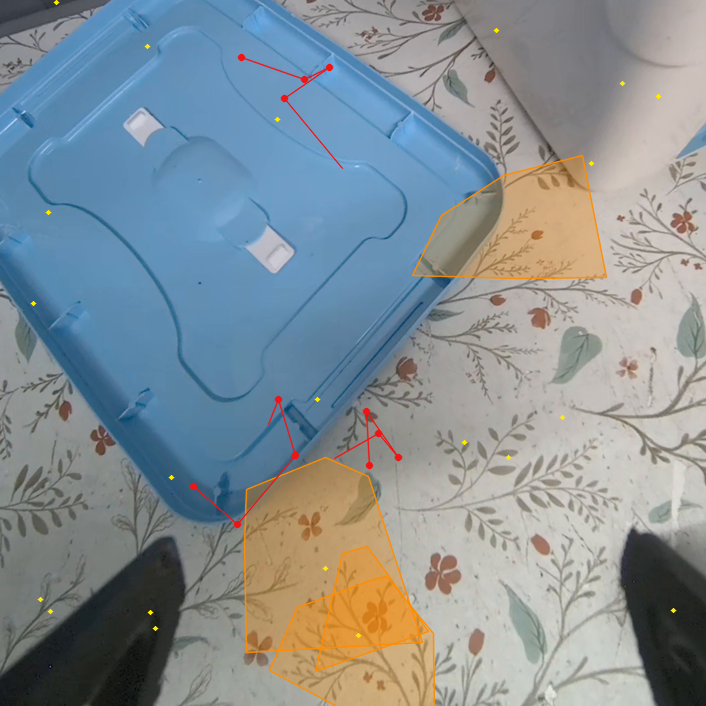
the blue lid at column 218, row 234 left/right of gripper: left
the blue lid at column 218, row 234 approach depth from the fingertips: 0.209 m
